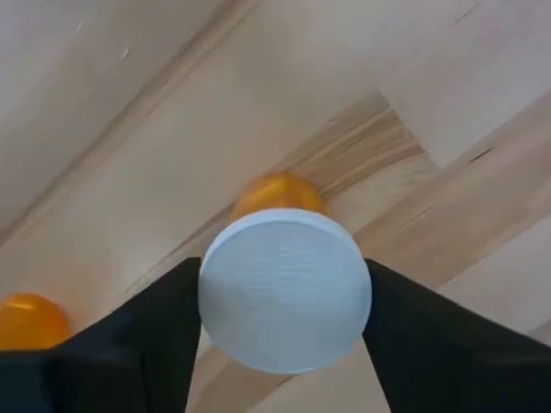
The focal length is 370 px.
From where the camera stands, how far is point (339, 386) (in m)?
0.182

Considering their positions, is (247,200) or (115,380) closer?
(115,380)

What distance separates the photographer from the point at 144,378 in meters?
0.059

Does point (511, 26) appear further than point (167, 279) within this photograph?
Yes

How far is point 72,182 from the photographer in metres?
0.149

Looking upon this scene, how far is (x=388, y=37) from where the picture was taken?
0.446ft

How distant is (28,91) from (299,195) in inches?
4.47

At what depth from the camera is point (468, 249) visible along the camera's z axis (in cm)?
16.1

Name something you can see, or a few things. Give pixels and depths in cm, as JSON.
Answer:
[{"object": "orange bottle", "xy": [285, 288], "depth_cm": 9.0}]

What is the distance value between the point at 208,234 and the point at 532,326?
14.9cm

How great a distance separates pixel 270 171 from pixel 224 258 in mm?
67

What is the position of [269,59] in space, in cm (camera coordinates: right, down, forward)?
(-0.3, -5.4, 13.7)

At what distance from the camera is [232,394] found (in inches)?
7.22

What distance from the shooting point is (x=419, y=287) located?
8.8 centimetres

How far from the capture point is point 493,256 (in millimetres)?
162

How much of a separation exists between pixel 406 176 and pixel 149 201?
105mm

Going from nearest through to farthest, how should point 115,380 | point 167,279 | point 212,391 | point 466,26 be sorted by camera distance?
point 115,380, point 167,279, point 466,26, point 212,391

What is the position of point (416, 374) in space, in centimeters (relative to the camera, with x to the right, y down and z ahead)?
(2.8, 3.4, 7.6)
